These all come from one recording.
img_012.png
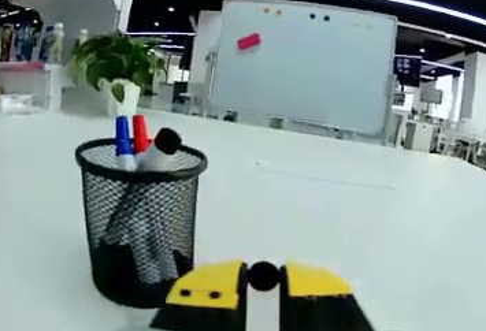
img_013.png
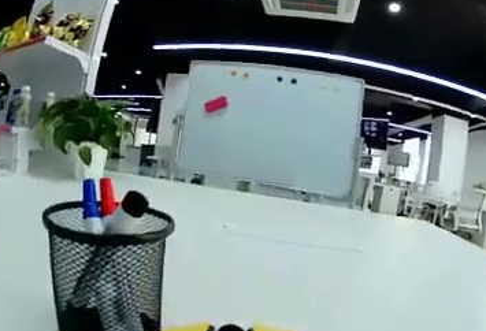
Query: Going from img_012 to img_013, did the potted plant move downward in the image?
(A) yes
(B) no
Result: A
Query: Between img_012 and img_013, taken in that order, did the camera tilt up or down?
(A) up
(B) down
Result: A
